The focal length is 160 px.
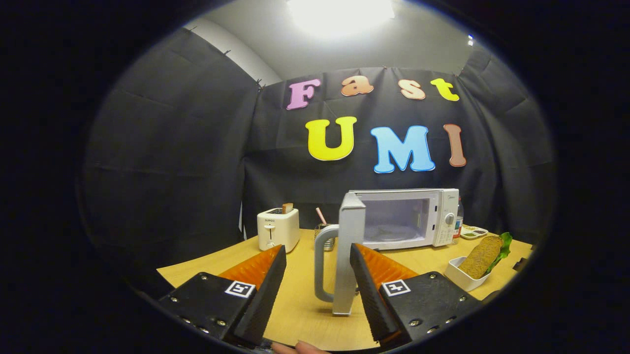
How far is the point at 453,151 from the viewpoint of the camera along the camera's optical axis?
2.309 ft

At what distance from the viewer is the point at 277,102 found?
1095 mm

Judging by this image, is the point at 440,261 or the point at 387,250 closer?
the point at 440,261

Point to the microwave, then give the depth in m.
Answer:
[418, 216], 0.550 m

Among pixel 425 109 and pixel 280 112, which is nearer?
pixel 425 109

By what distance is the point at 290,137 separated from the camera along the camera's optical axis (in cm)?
100.3

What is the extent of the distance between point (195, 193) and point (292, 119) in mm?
826

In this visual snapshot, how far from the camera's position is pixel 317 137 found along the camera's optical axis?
0.95 metres

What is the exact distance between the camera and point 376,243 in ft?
1.69

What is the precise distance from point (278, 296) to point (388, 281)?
1.138 feet

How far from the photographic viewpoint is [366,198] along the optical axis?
1.681ft

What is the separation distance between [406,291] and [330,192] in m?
0.86

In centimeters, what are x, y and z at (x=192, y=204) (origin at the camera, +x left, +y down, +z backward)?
(67.1, 12.6, -65.3)

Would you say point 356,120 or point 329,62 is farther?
point 329,62

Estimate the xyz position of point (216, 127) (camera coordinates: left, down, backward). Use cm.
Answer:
(64.0, -40.2, -79.4)

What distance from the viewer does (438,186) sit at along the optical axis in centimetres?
73.1

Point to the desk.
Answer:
(295, 305)

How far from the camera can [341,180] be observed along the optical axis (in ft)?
2.93

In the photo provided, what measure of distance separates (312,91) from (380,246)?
121.3 centimetres
